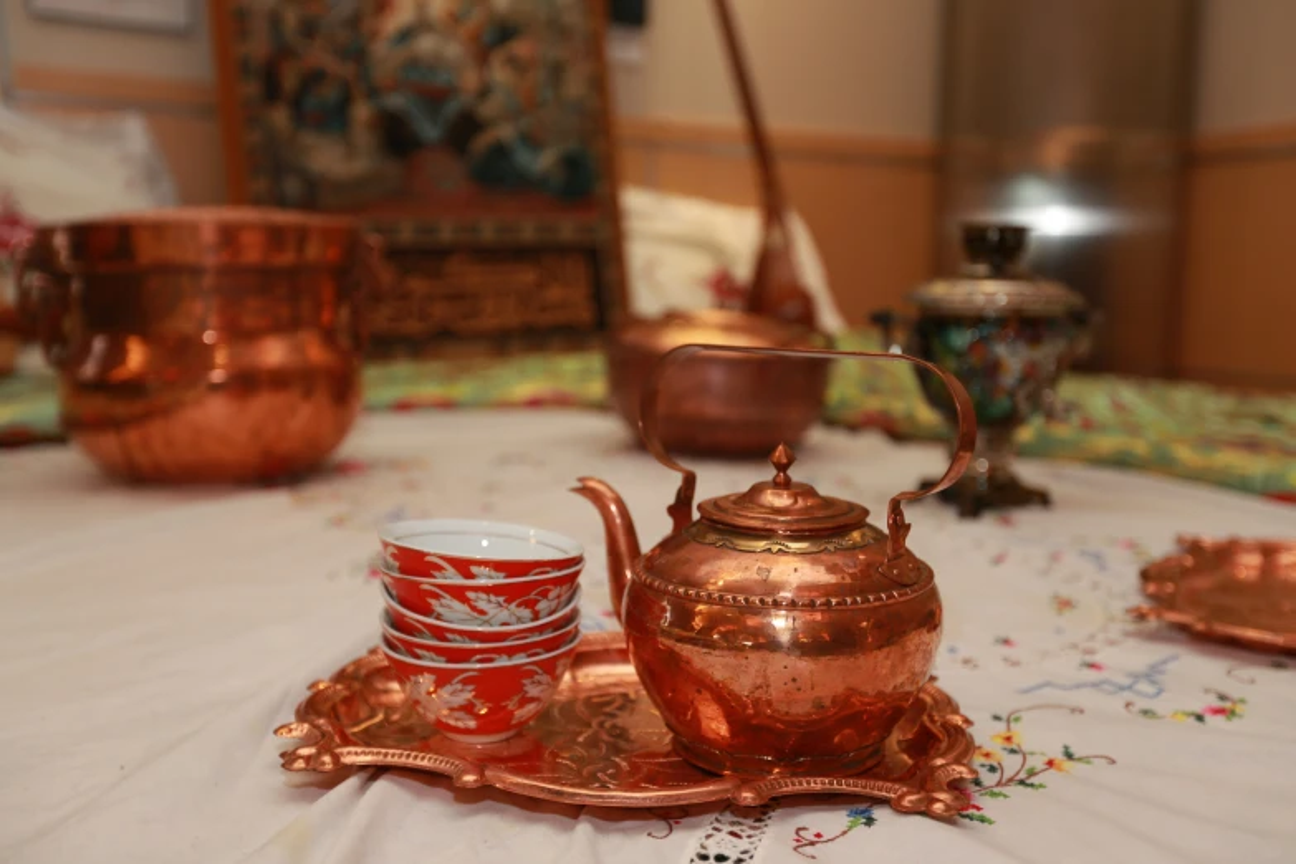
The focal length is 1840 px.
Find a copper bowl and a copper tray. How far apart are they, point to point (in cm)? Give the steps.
Copper bowl: at (202, 336), depth ≈ 157.2 cm
Copper tray: at (608, 742), depth ≈ 90.5 cm
Difference in the image plane ≈ 43.1 cm
Depth difference = 157.2 - 90.5 = 66.7 cm
Distance = sqrt(difference in the image plane^2 + depth difference^2) = sqrt(43.1^2 + 66.7^2) = 79.4 cm
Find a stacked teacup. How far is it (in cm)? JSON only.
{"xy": [479, 621], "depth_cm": 89.6}
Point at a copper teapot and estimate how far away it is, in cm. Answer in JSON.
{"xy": [775, 606], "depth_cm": 84.4}
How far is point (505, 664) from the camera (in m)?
0.885
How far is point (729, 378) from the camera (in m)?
1.735
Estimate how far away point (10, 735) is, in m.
0.954
